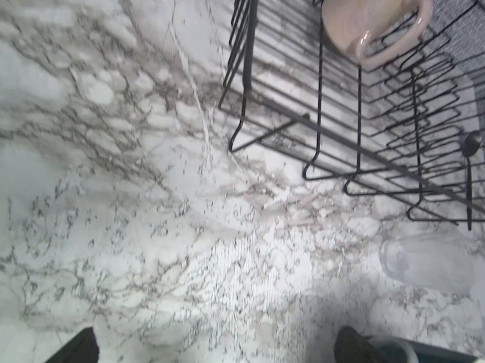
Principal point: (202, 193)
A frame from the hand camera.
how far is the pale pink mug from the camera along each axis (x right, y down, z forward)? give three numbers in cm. (18.6, -22.0, 29.1)
